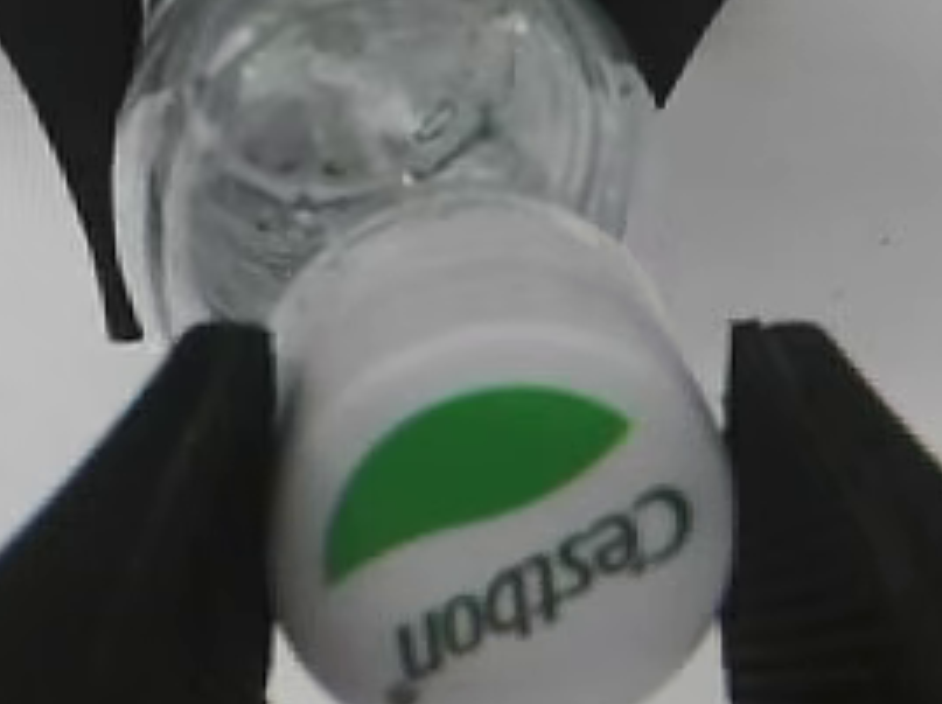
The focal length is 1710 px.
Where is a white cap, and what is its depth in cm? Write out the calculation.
Position in the image: (502, 499)
Endpoints: (281, 472), (726, 472)
Size in pixels = 726 - 281 = 445 px
True size ≈ 2.9 cm
Distance from the camera = focal length · true size / size in pixels = 1710 · 2.9 / 445 = 11.1 cm
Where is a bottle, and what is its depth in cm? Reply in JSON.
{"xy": [379, 131], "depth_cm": 16.9}
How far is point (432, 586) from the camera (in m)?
0.111
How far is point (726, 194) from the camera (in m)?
0.301
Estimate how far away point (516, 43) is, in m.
0.174
